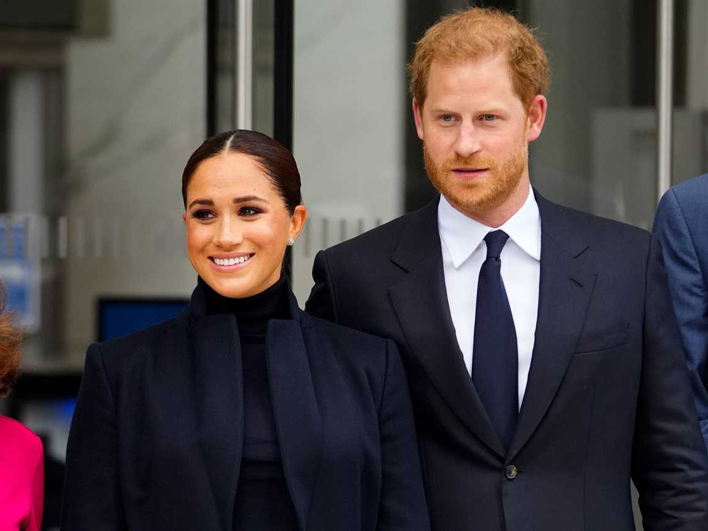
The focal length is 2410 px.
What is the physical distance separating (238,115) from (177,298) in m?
1.58

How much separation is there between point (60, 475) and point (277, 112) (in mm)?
2222

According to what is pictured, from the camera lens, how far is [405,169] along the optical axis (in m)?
10.5

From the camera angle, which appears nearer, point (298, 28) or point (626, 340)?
point (626, 340)

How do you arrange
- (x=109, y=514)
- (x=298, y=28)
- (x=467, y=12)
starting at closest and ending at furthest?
(x=109, y=514) → (x=467, y=12) → (x=298, y=28)

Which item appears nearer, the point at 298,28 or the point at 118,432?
the point at 118,432

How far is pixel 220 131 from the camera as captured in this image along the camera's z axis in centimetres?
1045

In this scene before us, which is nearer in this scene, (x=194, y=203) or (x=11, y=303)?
(x=194, y=203)

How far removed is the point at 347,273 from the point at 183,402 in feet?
2.63

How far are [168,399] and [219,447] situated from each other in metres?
0.21

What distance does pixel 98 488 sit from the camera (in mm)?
4746

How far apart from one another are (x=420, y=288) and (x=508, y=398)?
362 mm

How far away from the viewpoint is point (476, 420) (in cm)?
512

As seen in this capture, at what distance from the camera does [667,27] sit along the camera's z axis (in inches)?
420

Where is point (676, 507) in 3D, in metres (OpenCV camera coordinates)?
(0.71, 0.53, 5.26)

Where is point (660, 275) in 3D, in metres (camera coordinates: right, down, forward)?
(0.69, 0.02, 5.40)

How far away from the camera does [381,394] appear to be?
505 centimetres

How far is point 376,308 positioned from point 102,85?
6.03 m

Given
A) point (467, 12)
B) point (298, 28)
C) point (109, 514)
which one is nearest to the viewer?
point (109, 514)

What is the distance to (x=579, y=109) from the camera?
35.2 feet

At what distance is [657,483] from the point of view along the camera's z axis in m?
5.33

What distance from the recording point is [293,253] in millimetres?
10127

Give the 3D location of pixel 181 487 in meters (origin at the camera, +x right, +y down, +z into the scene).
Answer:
(-0.34, 0.43, 4.70)
